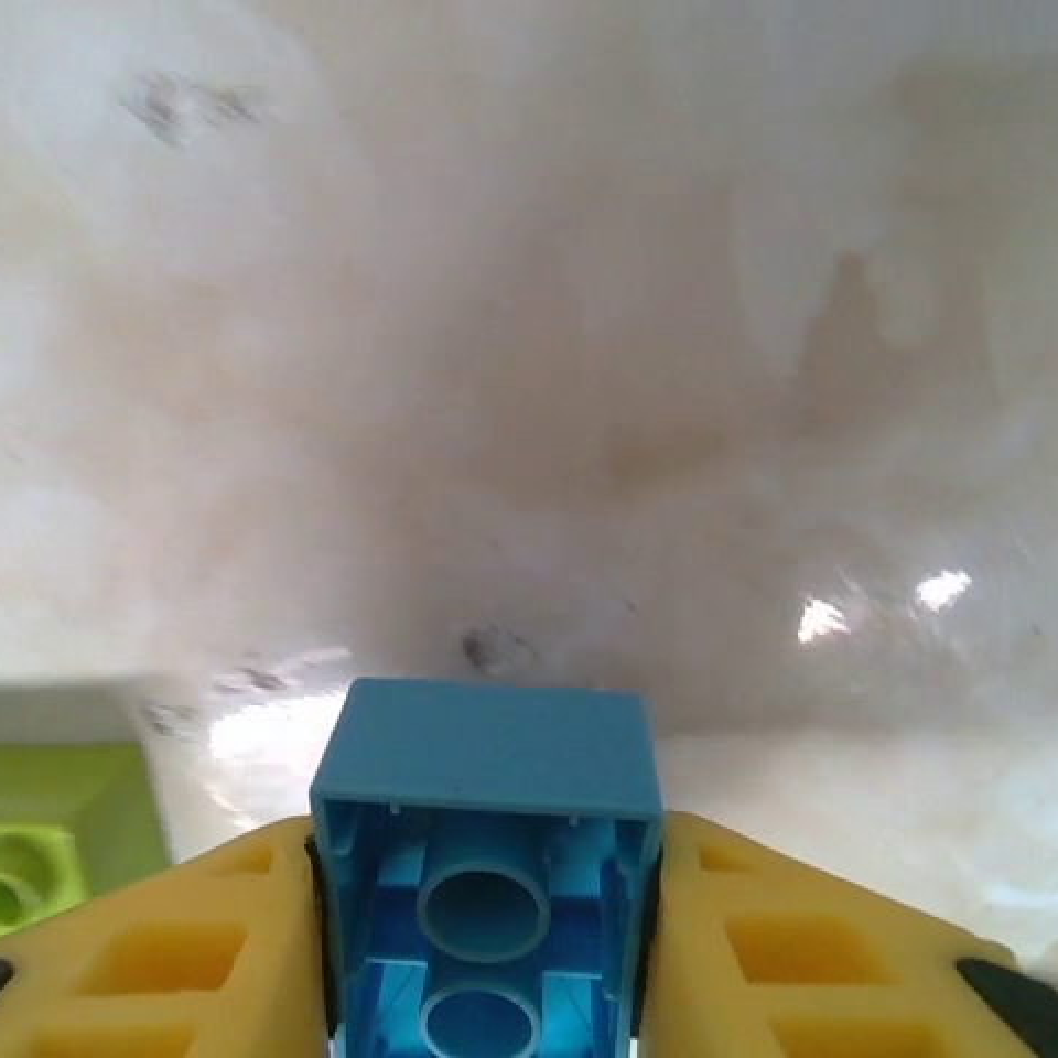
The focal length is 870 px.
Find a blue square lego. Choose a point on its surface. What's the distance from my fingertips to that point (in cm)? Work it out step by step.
Where the fingertips would meet: at (486, 866), depth ≈ 9.3 cm
Blue square lego: at (488, 816), depth ≈ 8.5 cm
Forward = object depth - fingertip depth = 8.5 - 9.3 = -0.8 cm
Right of the fingertips ≈ 0.0 cm
Down from the fingertips ≈ -0.8 cm
Total distance = √(forward² + right² + down²) = √((-0.8)² + 0.0² + (-0.8)²) = 1.1 cm
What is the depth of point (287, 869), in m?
0.078
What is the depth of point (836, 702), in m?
0.106
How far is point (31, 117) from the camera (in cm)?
9.7
